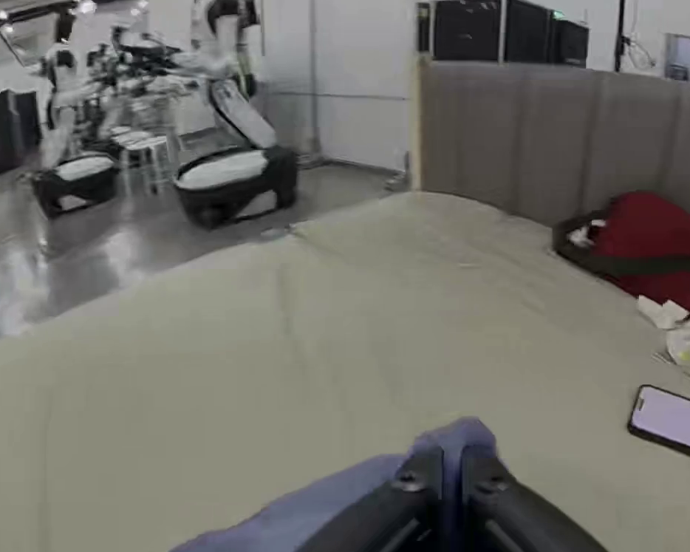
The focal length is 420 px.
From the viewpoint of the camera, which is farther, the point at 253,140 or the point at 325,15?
the point at 325,15

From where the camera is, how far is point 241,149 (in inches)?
93.28

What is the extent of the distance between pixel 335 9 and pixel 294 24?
1.799 ft

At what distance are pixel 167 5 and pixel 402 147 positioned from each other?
13.608 feet

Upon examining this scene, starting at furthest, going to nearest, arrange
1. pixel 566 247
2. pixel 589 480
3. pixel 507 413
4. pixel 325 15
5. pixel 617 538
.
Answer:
pixel 325 15 > pixel 566 247 > pixel 507 413 > pixel 589 480 > pixel 617 538

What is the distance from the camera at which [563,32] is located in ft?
12.342

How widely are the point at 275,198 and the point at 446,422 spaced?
2.108 meters

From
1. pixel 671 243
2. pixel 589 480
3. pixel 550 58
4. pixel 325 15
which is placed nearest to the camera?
pixel 589 480

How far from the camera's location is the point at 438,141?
100.3 cm

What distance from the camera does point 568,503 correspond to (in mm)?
299

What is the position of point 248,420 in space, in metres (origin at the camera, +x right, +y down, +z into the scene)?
(-0.112, 0.158, 0.450)

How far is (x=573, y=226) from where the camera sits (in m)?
0.686

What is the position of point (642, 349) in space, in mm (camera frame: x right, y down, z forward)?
(388, 102, 454)

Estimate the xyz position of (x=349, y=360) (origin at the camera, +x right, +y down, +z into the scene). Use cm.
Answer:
(0.3, 10.6, 52.6)

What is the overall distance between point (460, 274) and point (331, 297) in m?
0.218

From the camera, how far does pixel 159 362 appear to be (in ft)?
1.838

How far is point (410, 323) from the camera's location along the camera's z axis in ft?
1.907

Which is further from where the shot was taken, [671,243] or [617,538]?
[671,243]

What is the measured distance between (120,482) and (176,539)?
103 millimetres

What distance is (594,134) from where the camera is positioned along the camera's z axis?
2.146ft

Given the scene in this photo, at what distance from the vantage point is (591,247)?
645mm

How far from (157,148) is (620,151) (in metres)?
2.841
